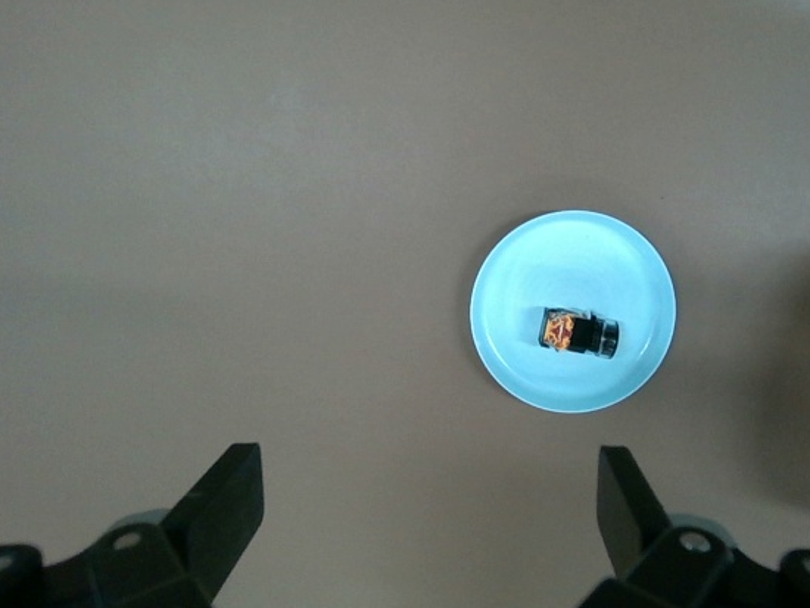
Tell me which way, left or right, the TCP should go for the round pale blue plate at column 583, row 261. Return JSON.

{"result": "right"}

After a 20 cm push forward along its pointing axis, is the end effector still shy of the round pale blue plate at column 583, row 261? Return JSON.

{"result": true}

